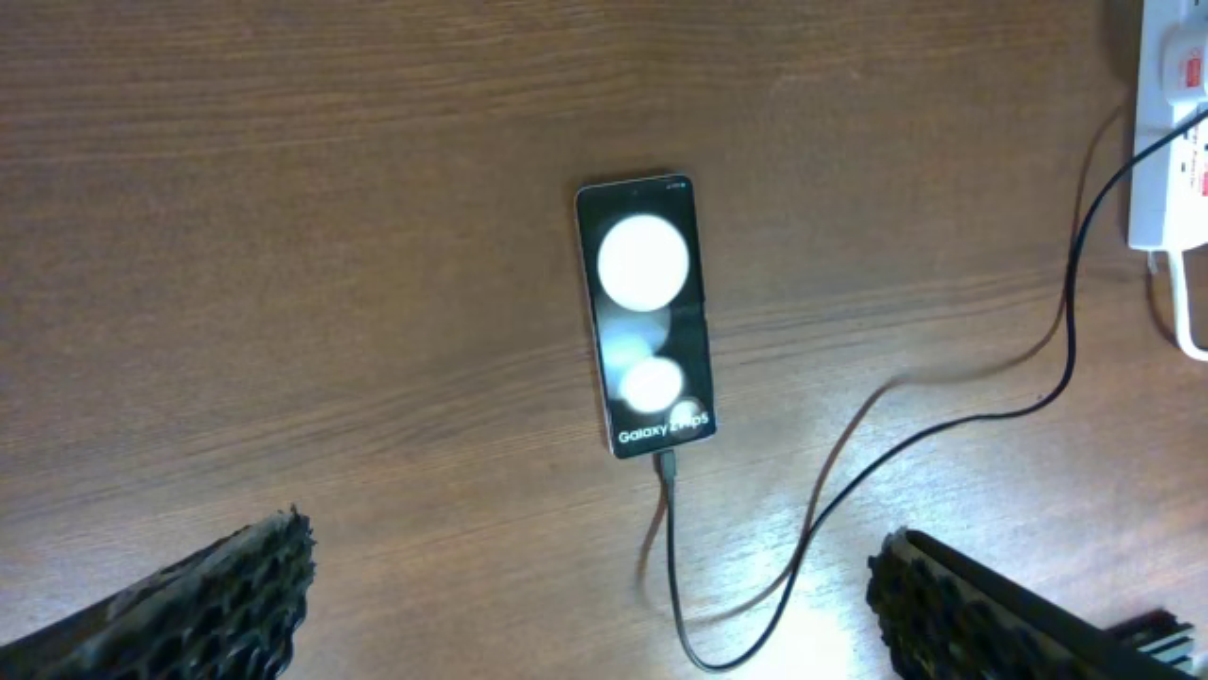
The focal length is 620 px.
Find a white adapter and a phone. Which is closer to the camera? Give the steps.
White adapter: at (1167, 220), depth ≈ 43.6 cm
Phone: at (635, 214), depth ≈ 35.3 cm
Comparison: 35.3 < 43.6
Answer: phone
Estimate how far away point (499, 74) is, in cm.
32.7
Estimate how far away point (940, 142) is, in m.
0.40
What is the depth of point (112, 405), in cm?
30.7
